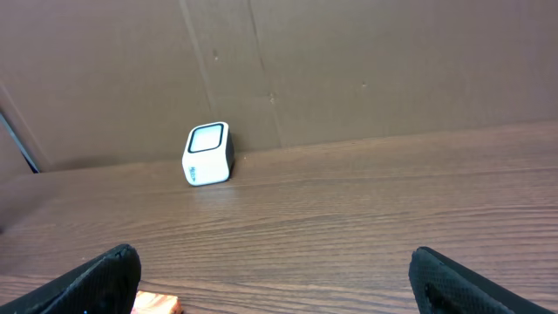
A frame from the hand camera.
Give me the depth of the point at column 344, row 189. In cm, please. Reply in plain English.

Looking through the camera, the point at column 344, row 189 is about 45.0 cm away.

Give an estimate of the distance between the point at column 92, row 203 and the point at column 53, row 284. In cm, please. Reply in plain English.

The direct distance between the point at column 92, row 203 and the point at column 53, row 284 works out to 63.9 cm.

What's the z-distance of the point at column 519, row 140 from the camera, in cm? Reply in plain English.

The range from the camera to the point at column 519, row 140 is 47.2 cm.

